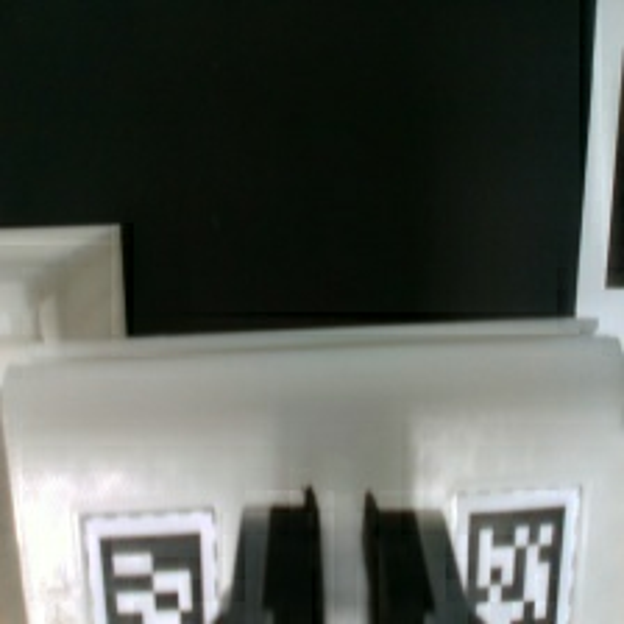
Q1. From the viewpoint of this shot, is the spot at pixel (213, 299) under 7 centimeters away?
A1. No.

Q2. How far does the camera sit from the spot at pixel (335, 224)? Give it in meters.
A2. 0.151 meters.

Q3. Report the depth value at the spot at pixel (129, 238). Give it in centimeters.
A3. 14.5 centimeters.

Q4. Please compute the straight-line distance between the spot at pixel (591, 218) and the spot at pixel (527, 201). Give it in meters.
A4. 0.025 meters.

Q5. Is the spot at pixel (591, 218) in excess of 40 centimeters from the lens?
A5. No.

